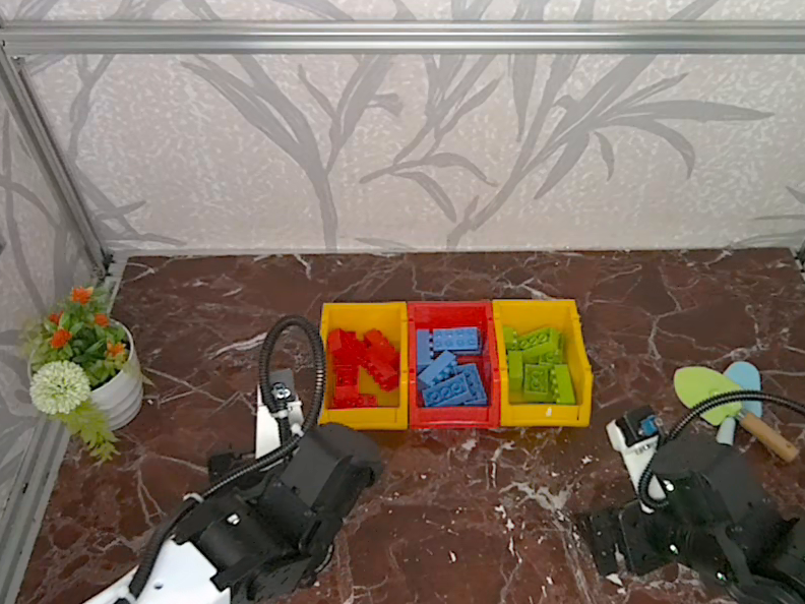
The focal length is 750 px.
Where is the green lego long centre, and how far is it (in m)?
(530, 379), 1.044 m
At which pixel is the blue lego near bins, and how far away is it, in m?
(443, 339), 1.078 m
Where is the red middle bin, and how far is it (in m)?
(426, 316), 1.112 m
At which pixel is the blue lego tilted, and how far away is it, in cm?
(447, 381), 103.6 cm
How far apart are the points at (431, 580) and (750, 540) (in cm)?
42.5
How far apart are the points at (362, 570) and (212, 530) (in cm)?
38.4
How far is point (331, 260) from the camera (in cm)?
122.7
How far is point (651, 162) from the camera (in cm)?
114.5
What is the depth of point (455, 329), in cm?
107.8
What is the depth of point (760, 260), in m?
1.23
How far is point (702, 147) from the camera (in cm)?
112.5
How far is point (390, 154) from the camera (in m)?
1.13
